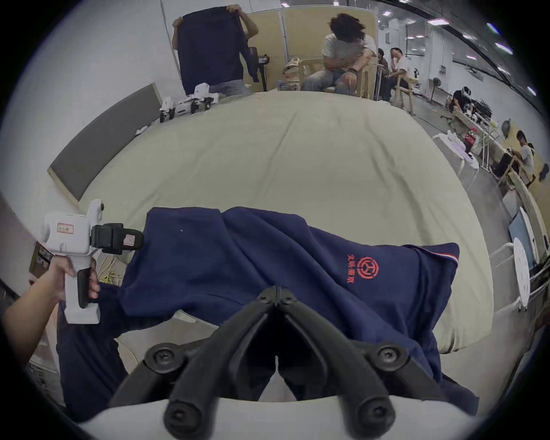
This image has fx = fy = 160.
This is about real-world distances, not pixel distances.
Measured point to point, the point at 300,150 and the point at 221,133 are 308 mm apart.
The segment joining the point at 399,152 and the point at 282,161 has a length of 350 mm.
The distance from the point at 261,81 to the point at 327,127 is 1697 mm.
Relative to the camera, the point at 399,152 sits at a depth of 358 mm.
